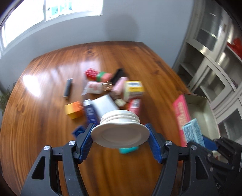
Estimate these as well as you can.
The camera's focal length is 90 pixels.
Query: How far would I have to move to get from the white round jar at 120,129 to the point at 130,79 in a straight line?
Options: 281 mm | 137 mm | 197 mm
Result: 281 mm
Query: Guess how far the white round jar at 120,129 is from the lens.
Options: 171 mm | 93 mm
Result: 93 mm
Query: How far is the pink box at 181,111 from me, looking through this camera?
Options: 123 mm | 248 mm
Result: 248 mm
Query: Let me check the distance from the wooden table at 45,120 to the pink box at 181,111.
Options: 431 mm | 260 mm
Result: 431 mm
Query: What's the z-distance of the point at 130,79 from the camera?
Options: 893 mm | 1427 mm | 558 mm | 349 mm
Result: 349 mm
